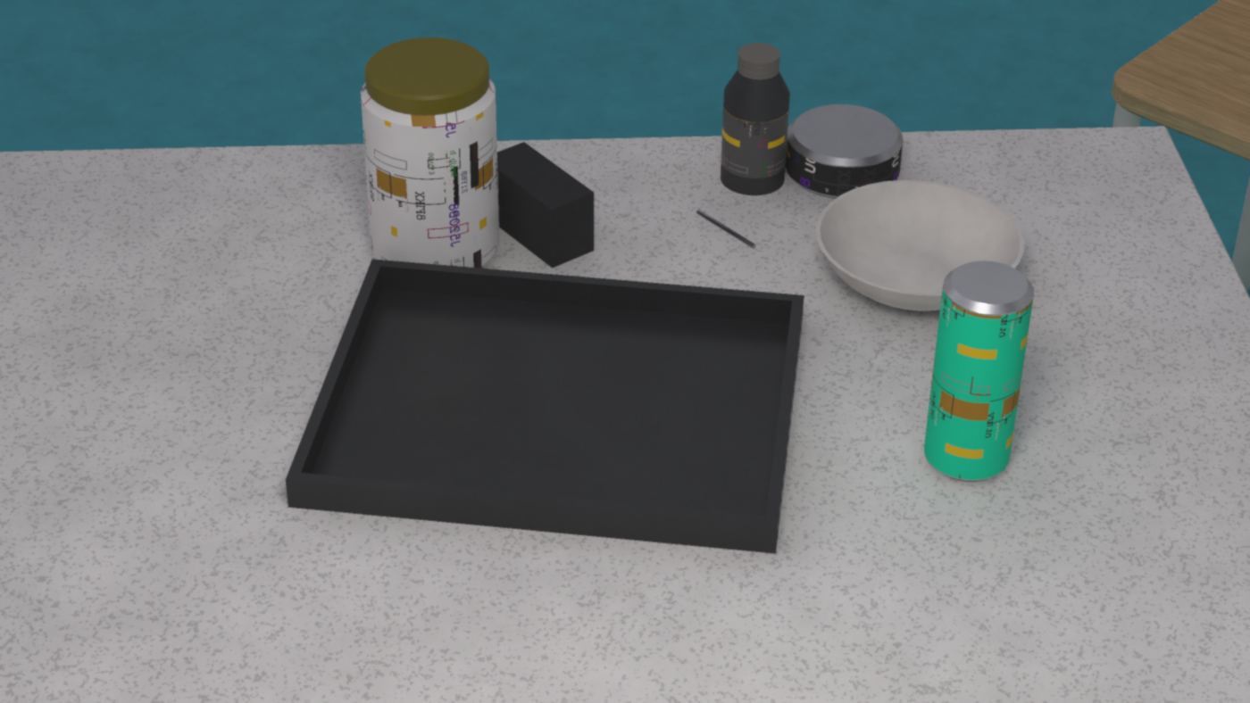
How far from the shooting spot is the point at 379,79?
57.87 inches

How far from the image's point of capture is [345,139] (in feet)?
10.282

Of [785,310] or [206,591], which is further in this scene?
[785,310]

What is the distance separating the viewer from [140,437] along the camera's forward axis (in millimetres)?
1403

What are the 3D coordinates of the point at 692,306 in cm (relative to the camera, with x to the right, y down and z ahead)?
(4.5, -3.0, 150.5)

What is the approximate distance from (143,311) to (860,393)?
48.4 cm

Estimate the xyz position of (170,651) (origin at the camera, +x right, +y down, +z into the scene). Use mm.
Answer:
(-254, 168, 1251)

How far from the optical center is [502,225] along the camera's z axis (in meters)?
1.592

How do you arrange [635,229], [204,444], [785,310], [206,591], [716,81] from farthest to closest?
[716,81]
[635,229]
[785,310]
[204,444]
[206,591]

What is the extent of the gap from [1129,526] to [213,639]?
0.544 metres

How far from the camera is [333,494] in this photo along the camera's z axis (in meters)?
1.340

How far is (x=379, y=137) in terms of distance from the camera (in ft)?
4.858

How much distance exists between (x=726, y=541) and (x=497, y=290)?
28.9 cm

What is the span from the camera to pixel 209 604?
1.282 metres

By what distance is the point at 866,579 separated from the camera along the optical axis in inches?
51.40

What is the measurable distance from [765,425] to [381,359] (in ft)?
0.841

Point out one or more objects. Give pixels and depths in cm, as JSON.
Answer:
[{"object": "jar", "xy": [431, 153], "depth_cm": 147.4}]

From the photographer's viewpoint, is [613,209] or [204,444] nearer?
[204,444]
